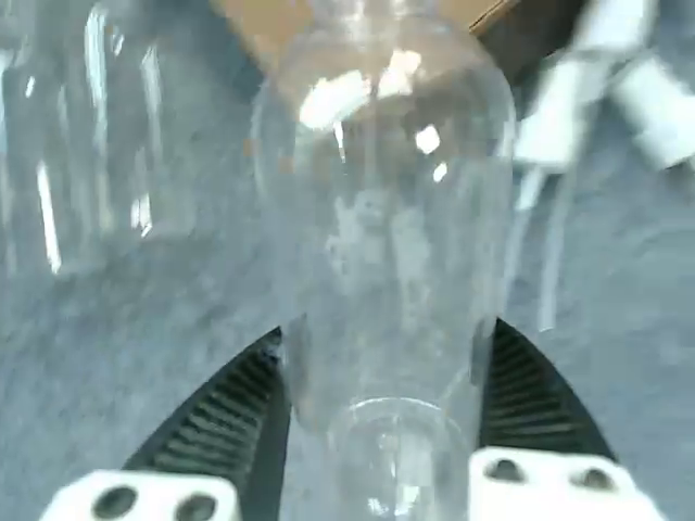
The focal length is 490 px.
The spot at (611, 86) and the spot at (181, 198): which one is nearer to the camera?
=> The spot at (611, 86)
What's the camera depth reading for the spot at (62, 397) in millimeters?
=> 246 millimeters
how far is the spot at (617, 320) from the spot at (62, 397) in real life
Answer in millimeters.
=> 263 millimeters
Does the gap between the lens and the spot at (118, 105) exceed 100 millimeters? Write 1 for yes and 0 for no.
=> 1
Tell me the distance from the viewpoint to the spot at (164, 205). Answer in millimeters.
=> 224 millimeters
